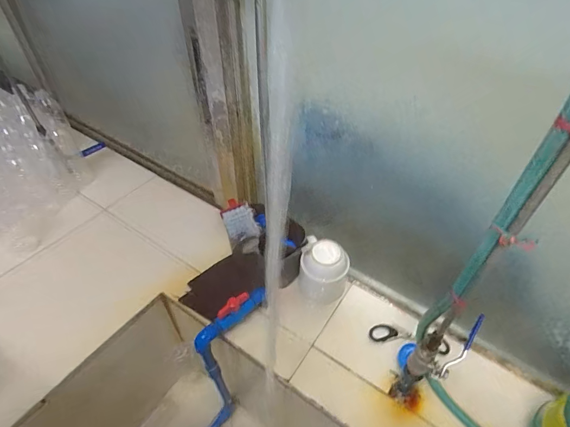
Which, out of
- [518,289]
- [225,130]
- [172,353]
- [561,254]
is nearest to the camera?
[561,254]

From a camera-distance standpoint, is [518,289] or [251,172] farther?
[251,172]

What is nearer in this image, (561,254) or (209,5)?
(561,254)

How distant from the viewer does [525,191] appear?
276 millimetres

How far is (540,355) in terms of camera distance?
55.5cm

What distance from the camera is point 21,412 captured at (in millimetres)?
573

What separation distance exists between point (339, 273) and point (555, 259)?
33.1 centimetres

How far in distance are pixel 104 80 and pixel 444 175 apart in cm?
146.6

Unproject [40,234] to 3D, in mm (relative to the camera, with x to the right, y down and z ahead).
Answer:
(-565, 50, 849)

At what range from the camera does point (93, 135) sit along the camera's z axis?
1.075 m

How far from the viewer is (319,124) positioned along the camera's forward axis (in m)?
0.557

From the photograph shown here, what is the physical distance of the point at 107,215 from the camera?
0.883 meters

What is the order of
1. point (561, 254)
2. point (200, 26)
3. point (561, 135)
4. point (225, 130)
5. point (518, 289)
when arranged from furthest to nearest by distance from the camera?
point (225, 130)
point (200, 26)
point (518, 289)
point (561, 254)
point (561, 135)

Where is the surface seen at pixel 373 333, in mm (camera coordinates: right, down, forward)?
(171, 230, 648)

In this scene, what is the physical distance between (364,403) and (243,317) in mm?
265

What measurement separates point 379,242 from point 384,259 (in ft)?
0.143

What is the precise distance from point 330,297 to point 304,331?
87mm

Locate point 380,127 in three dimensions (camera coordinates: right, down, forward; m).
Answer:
(0.137, -0.124, 0.483)

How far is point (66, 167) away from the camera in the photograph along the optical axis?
0.939 m

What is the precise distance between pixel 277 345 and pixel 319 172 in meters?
0.331

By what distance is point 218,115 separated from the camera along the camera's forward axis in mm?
624

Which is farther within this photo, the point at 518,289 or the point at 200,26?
the point at 200,26

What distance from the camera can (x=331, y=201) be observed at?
66.5cm
